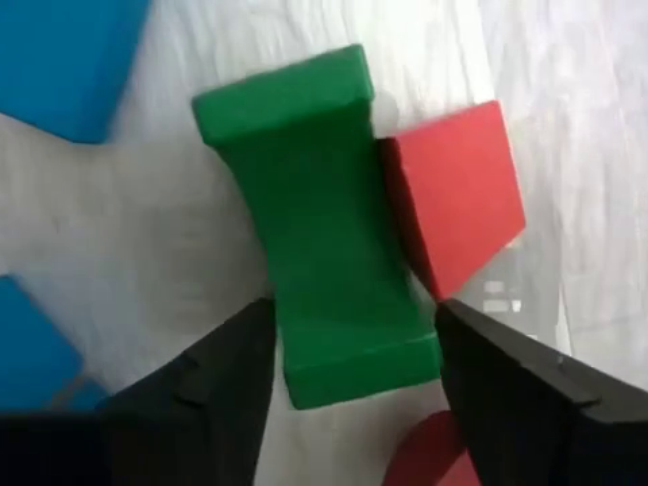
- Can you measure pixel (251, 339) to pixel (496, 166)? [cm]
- 5.7 centimetres
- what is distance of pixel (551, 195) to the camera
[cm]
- 10.1 centimetres
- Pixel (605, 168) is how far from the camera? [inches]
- 3.9 inches
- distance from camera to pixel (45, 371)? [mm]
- 97 millimetres
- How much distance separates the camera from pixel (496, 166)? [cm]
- 8.5 centimetres
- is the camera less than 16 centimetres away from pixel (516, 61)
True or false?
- true
